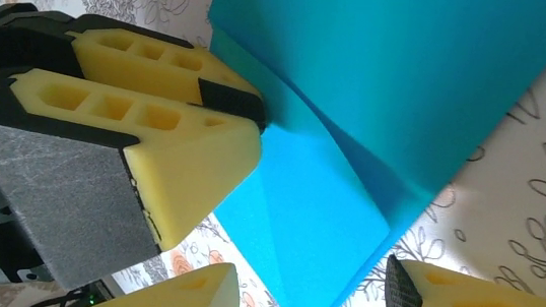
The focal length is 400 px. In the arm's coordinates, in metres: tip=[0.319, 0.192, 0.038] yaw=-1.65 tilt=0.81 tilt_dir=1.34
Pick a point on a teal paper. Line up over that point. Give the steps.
Teal paper: pixel (392, 13)
Spot straight below the gripper: (384, 231)
Error right in the picture ≈ -0.001 m
Error up in the picture ≈ 0.058 m
Picture right, in the arm's axes = (cos(yaw), sin(yaw)) = (cos(-1.65), sin(-1.65)) = (-0.079, -0.997)
Picture up, in the arm's axes = (-sin(yaw), cos(yaw)) = (0.997, -0.079)
Move = error right * picture right + error up * picture up = -0.001 * (-0.079, -0.997) + 0.058 * (0.997, -0.079) = (0.058, -0.004) m
Goal = tip + move = (0.319, 0.192) + (0.058, -0.004) = (0.377, 0.188) m
Distance to move = sqrt(0.058^2 + (-0.004)^2) = 0.058 m
Lined up before moving (within 0.02 m)? 0.058 >= 0.02, so no
